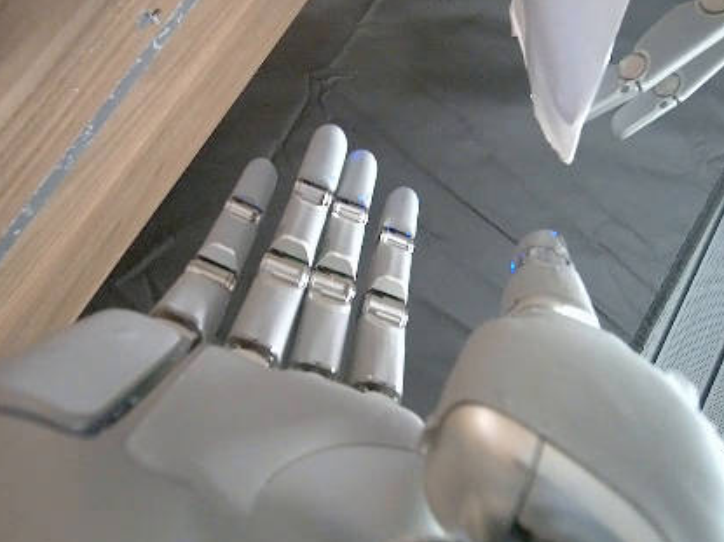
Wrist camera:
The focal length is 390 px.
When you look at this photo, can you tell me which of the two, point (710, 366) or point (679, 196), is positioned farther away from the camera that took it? Point (710, 366).
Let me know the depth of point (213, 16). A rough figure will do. ~35 centimeters.
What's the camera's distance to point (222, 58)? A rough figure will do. ~42 centimeters.
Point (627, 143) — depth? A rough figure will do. ~77 centimeters.
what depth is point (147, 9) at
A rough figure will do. ~26 centimeters.
